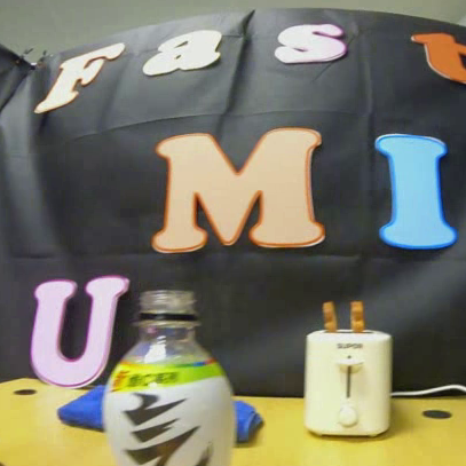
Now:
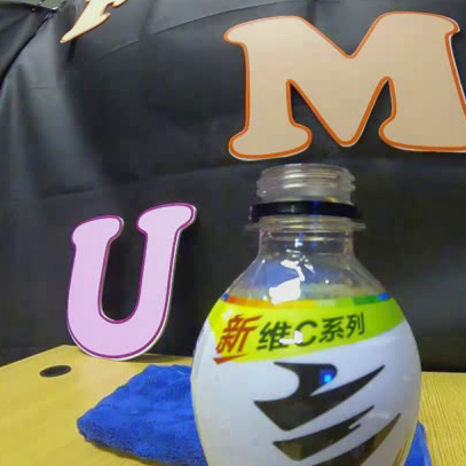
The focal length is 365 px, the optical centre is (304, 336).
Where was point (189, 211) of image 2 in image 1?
[124, 282]
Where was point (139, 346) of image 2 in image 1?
[86, 379]
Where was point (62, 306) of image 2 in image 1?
[27, 346]
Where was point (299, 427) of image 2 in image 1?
moved
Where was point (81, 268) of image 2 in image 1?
[43, 318]
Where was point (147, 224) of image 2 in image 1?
[93, 290]
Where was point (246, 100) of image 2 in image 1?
[166, 205]
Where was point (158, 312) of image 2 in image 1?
[100, 355]
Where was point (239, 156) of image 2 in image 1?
[158, 248]
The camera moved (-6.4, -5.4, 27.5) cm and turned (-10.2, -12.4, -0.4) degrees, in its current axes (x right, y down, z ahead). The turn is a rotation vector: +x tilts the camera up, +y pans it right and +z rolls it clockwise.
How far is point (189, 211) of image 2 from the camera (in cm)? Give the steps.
Same point in image 1: (124, 282)
Lens distortion: too large to triangulate
Depth ≈ 56.7 cm
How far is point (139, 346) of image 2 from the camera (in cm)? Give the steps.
Same point in image 1: (86, 379)
Lens distortion: too large to triangulate
Depth ≈ 58.5 cm
